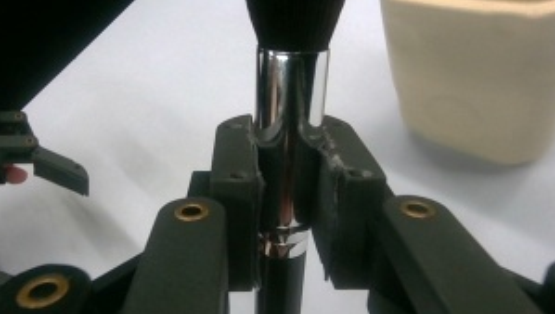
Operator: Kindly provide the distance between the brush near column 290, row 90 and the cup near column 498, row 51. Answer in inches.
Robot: 4.6 inches
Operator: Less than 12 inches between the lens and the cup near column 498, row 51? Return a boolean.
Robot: True
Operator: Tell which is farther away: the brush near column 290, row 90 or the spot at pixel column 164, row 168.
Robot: The spot at pixel column 164, row 168
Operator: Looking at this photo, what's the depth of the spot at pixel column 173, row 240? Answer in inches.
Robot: 2.5 inches
